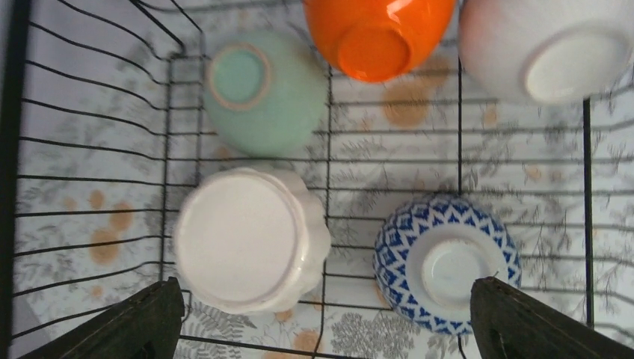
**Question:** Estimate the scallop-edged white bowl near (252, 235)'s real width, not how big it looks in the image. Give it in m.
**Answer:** My estimate is 0.132 metres.

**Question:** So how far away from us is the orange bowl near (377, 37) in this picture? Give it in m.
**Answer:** Somewhere near 0.220 metres.

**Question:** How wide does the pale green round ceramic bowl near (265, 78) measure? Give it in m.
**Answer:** That'd be about 0.107 metres.

